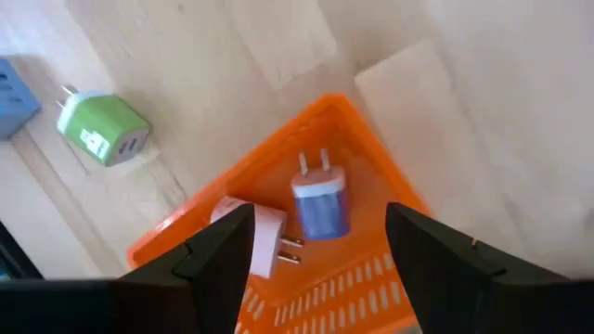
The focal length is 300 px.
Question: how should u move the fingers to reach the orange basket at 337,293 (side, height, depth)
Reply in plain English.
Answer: It needs 16 mm right, 89 mm down and 56 mm forward.

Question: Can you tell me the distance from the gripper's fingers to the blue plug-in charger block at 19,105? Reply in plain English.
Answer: Estimated at 235 mm.

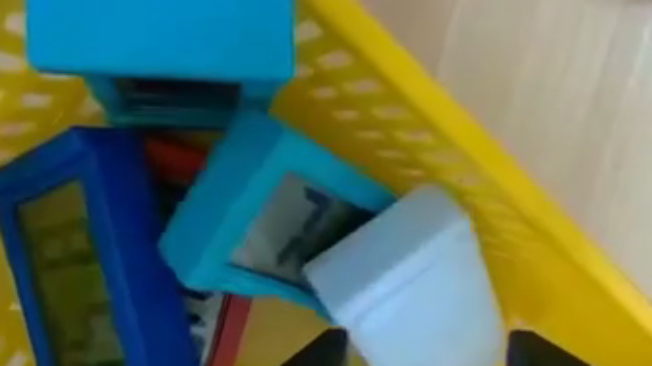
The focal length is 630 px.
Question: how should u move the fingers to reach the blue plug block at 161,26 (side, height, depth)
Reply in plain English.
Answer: It needs 36 mm left, 55 mm up and 13 mm back.

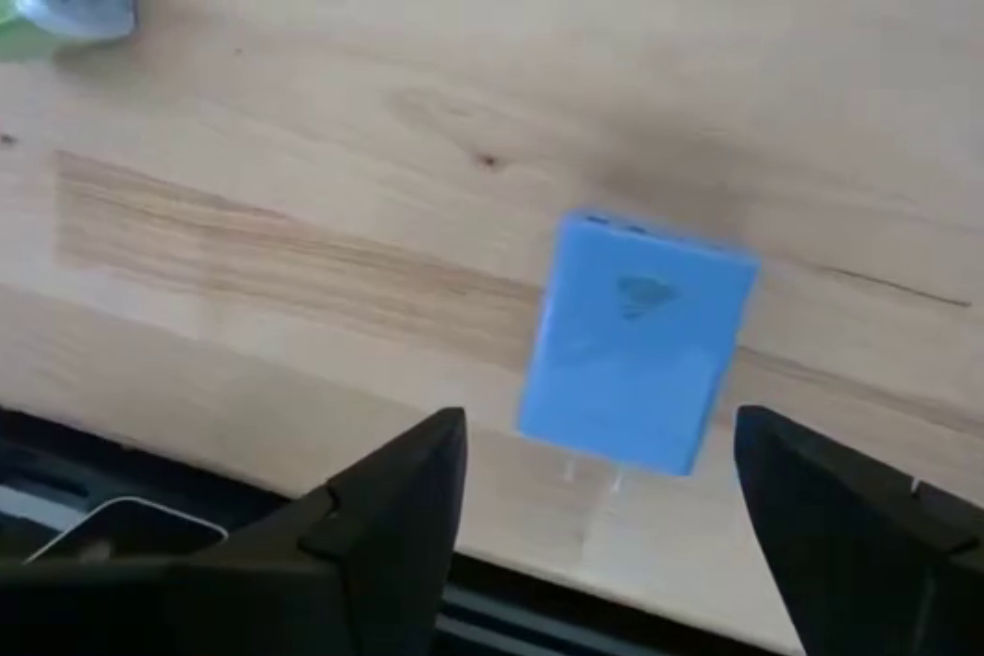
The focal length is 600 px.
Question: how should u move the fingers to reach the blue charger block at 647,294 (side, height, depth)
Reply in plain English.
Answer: It needs 10 mm right, 17 mm up and 31 mm forward.

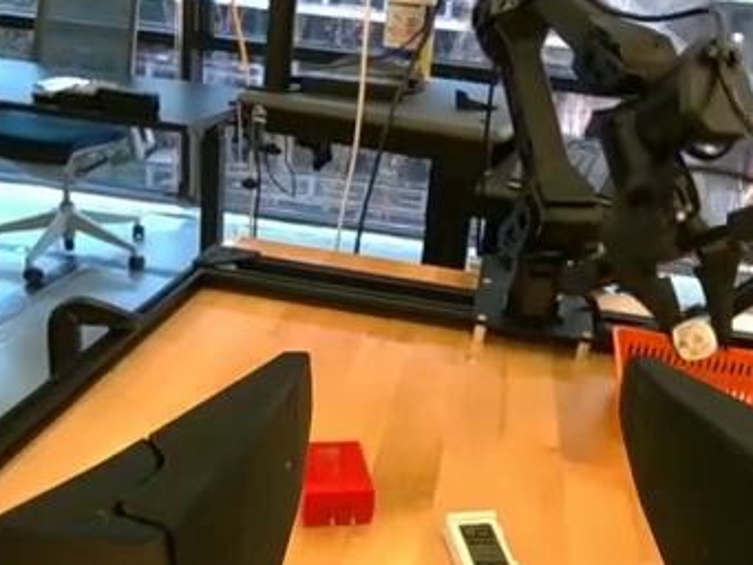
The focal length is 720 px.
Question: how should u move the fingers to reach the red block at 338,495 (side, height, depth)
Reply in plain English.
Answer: It needs 49 mm left, 248 mm down and 287 mm forward.

